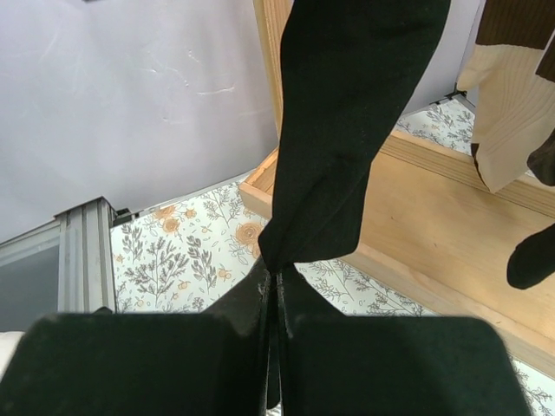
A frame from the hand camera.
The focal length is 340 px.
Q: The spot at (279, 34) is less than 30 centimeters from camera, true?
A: No.
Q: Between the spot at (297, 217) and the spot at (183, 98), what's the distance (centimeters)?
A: 49.2 centimeters.
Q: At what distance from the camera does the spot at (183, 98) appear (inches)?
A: 21.2 inches.
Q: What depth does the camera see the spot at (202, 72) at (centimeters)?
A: 51.9 centimeters.
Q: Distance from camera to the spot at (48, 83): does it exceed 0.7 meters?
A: No.
